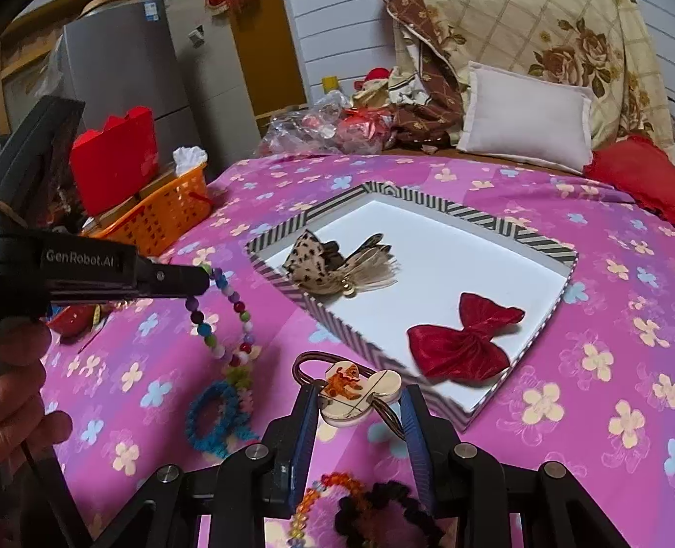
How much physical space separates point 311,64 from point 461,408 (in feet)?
4.515

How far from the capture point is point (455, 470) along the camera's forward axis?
6.2cm

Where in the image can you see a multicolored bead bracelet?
[227, 313]

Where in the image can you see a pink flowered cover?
[645, 274]

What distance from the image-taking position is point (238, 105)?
1381 mm

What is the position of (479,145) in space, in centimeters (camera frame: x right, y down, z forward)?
(39.4, -38.2, 74.4)

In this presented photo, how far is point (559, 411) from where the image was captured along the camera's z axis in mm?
162

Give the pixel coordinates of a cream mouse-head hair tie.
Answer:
(359, 393)

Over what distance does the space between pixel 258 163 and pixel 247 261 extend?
54.0 centimetres

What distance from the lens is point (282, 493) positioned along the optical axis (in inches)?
2.33

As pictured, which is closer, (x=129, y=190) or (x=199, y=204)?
(x=129, y=190)

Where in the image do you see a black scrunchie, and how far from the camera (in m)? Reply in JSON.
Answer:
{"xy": [388, 533], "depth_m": 0.129}

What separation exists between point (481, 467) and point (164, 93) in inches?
63.17

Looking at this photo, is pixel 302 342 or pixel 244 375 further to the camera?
pixel 302 342

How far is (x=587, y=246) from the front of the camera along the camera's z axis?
0.305m

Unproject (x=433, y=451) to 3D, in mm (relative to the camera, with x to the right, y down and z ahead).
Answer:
(26, 48, 70)

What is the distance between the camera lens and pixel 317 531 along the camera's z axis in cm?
13.8

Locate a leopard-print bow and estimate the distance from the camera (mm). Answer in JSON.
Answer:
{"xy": [320, 269], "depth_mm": 301}

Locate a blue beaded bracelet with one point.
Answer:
(217, 418)

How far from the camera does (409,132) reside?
2.690 ft

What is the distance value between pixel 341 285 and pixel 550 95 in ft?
3.030

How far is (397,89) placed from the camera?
86.5 centimetres

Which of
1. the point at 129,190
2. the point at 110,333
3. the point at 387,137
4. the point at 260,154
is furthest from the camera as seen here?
the point at 260,154
